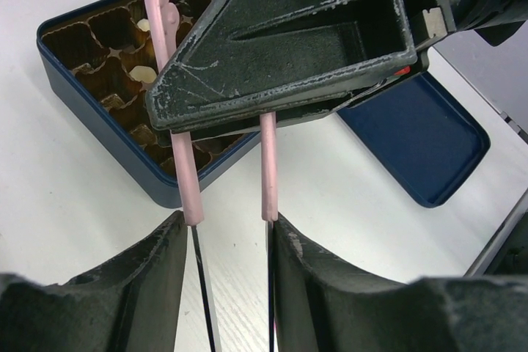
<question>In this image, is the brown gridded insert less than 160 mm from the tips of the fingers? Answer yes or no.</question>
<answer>No.</answer>
